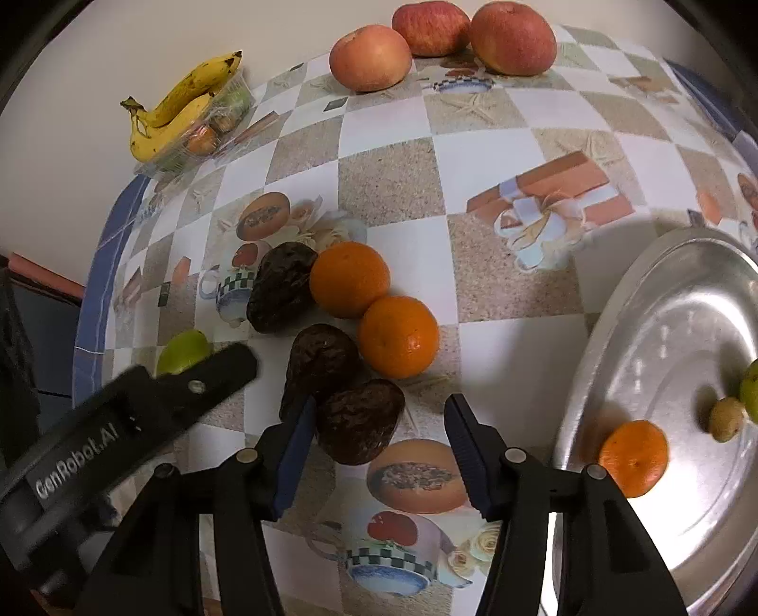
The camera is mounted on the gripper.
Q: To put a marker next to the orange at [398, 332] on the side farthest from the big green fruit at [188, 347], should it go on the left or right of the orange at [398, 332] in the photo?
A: right
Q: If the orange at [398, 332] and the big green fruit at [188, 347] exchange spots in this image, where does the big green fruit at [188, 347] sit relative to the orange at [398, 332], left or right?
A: right
